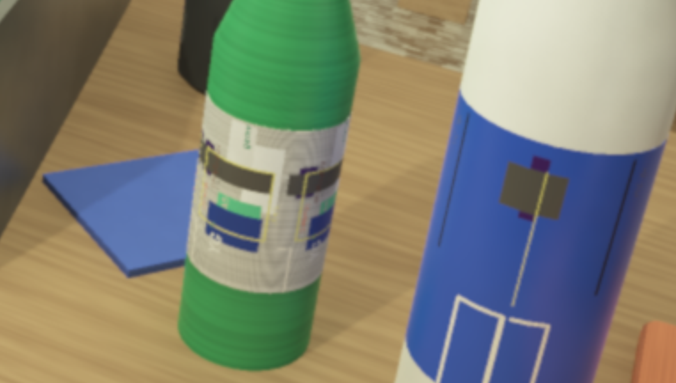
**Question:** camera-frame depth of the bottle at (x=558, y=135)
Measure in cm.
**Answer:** around 41.6 cm

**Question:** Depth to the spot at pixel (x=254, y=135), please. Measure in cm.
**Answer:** around 47.9 cm

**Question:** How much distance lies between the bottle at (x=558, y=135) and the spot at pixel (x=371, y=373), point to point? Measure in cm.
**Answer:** around 17.2 cm

